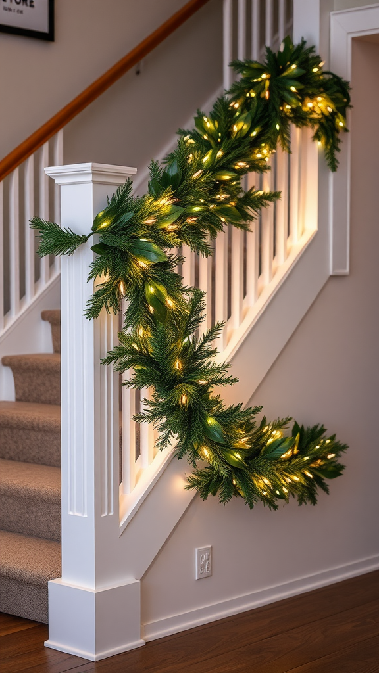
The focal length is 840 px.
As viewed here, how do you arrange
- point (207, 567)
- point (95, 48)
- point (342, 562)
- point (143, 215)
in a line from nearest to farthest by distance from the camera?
point (143, 215) → point (207, 567) → point (342, 562) → point (95, 48)

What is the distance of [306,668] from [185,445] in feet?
2.49

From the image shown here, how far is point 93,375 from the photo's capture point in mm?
2549

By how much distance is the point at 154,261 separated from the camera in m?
2.42

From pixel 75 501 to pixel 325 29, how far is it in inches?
81.2

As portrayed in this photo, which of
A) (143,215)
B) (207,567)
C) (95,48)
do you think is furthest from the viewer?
(95,48)

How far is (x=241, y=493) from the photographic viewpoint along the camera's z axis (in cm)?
282

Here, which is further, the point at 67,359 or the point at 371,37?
the point at 371,37

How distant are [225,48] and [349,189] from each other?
0.83m

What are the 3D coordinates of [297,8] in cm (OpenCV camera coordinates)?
(43, -131, 333)

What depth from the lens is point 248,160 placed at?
2938mm

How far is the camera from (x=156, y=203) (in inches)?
98.4

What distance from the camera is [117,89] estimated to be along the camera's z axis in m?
4.39

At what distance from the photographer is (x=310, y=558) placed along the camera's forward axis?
335cm

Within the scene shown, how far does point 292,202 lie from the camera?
3295mm

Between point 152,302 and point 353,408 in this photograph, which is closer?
point 152,302

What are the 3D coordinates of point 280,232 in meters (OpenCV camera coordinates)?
(0.35, -0.40, 3.22)

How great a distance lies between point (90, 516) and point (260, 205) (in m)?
1.25

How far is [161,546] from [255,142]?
1.45 meters

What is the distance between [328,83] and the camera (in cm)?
321

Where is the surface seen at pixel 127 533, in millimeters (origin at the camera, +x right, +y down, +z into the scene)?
(-196, 630, 2666)

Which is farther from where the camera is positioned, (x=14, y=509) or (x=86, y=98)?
(x=86, y=98)

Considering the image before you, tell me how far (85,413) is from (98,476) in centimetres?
20
